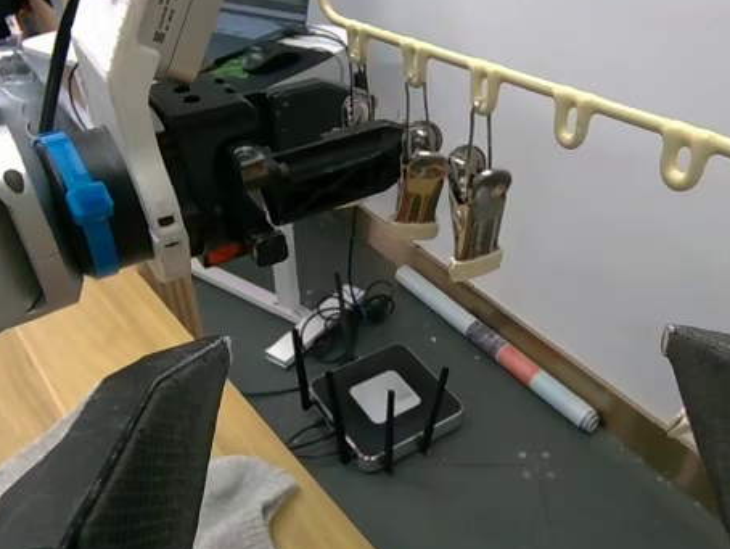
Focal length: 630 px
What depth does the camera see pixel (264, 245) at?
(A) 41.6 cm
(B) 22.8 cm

B

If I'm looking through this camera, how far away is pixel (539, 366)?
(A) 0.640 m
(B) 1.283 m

B

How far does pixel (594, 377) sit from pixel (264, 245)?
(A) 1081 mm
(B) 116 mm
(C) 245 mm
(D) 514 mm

A

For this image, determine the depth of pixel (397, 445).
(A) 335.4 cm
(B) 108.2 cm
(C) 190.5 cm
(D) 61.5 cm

B

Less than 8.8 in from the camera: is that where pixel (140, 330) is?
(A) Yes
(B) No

B

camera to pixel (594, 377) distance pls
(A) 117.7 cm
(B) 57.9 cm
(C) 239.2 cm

A

